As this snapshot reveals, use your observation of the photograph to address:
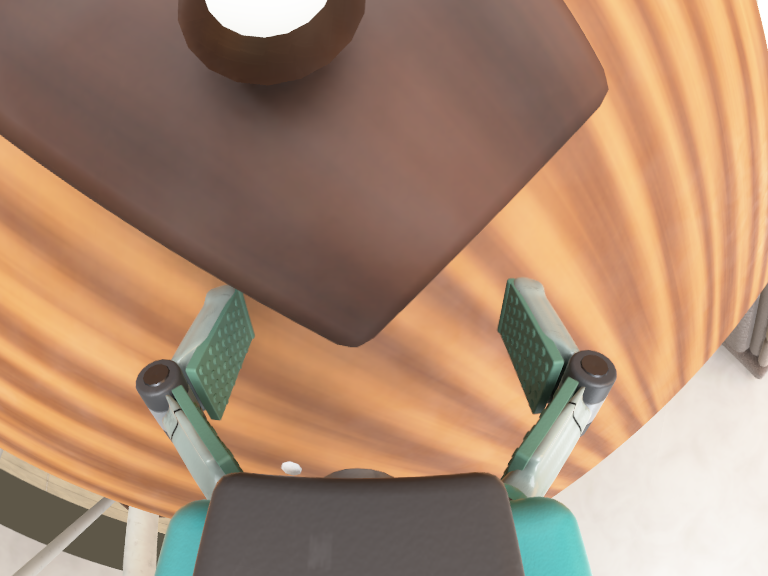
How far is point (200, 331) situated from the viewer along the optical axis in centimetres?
10.5

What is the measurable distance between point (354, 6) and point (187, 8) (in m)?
0.019

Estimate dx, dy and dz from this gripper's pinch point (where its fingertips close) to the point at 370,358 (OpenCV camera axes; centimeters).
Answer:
(-0.4, 3.2, 6.5)

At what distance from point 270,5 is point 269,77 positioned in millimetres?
11

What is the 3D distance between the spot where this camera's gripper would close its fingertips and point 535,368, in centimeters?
6.2

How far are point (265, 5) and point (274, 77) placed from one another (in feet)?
0.038

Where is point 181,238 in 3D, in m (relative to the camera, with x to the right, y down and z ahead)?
(-0.039, -0.010, 0.064)

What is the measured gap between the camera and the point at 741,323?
1.765 meters

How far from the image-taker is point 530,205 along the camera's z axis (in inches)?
6.77

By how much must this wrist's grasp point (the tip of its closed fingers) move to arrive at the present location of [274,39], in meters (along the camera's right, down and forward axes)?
(-0.007, -0.032, -0.106)

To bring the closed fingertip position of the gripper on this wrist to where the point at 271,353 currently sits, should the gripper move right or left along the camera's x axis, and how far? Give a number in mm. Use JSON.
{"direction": "left", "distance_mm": 54}

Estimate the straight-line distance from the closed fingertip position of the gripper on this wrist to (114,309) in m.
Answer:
0.125

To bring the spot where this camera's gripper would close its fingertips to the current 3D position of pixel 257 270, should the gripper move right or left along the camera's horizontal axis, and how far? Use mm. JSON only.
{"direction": "left", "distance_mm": 22}

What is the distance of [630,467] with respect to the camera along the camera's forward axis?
2572 millimetres

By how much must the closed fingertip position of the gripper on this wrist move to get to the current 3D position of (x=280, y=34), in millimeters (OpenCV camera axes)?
(-7, -32, -107)

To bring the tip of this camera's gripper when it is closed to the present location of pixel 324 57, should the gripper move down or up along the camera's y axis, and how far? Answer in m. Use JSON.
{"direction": "up", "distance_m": 0.035}

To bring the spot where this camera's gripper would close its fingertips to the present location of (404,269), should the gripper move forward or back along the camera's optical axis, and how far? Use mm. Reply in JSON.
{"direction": "back", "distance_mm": 55}

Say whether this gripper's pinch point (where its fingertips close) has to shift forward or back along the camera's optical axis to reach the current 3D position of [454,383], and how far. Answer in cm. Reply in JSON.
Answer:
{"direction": "forward", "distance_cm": 9.7}

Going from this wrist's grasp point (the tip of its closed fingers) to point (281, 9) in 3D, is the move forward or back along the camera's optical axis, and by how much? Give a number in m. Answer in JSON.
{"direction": "back", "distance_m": 0.108}

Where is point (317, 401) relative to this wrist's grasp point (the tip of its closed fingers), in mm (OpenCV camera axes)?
(-36, 60, 74)
